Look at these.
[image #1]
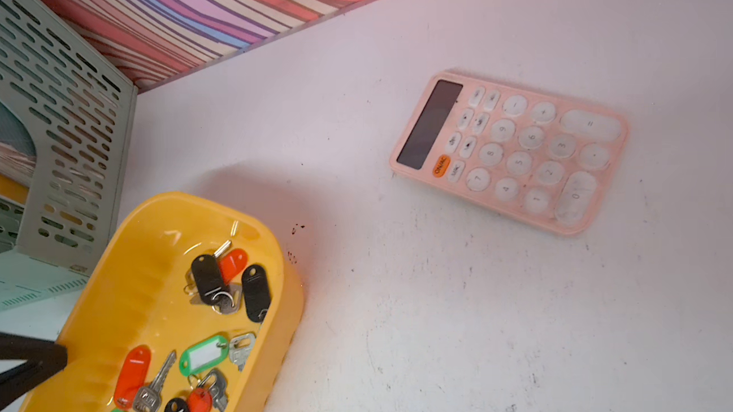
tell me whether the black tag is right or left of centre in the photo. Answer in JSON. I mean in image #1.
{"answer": "left"}
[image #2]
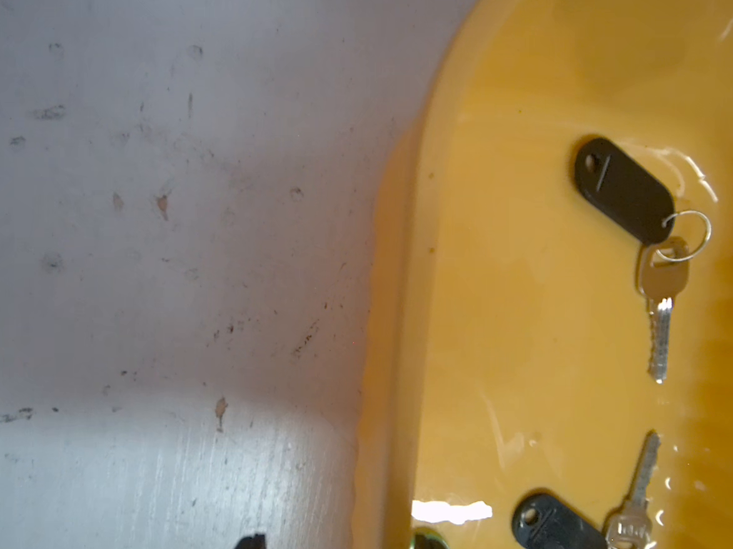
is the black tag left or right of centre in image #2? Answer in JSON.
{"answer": "right"}
